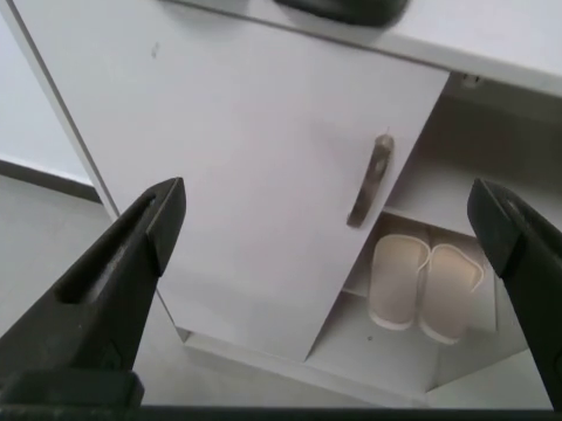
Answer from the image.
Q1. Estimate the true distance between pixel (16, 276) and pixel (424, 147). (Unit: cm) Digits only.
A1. 91.6

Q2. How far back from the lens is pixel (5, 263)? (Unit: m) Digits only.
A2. 0.910

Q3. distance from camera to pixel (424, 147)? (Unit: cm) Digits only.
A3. 45.1

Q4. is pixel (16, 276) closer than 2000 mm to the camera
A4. yep

